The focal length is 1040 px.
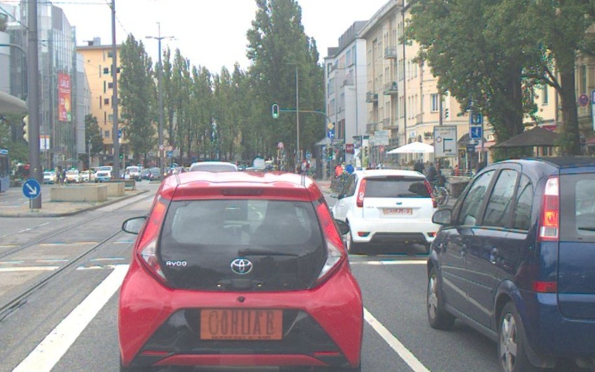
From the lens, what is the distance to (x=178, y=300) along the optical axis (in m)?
6.41

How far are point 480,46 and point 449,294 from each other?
100 ft

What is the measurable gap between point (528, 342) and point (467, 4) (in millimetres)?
33281

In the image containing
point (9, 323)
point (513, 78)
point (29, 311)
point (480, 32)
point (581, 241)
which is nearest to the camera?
point (581, 241)

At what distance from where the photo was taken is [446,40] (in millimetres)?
39027

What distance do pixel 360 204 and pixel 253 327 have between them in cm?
1183

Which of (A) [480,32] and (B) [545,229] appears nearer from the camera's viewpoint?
(B) [545,229]

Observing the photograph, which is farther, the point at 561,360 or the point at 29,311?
the point at 29,311

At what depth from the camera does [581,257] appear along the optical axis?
22.8 ft

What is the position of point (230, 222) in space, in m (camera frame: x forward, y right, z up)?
(6.51, -0.42, -0.21)

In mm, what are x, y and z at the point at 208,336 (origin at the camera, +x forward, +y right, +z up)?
(6391, -546, -879)

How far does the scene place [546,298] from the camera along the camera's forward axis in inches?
279

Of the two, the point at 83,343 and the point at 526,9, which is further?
the point at 526,9

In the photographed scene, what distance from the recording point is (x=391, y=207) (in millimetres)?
17918

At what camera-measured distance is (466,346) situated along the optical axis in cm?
920

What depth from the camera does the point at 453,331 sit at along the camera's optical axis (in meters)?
9.94

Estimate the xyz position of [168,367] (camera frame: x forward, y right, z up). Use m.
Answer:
(6.43, -0.80, -1.07)

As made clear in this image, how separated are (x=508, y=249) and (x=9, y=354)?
3.96m

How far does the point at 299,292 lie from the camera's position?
6.50 metres

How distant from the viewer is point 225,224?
7.66 m

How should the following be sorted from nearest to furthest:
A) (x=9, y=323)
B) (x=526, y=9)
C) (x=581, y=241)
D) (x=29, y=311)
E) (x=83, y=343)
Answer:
1. (x=581, y=241)
2. (x=83, y=343)
3. (x=9, y=323)
4. (x=29, y=311)
5. (x=526, y=9)

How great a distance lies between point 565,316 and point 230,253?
224cm

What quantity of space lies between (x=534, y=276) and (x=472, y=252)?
202 cm
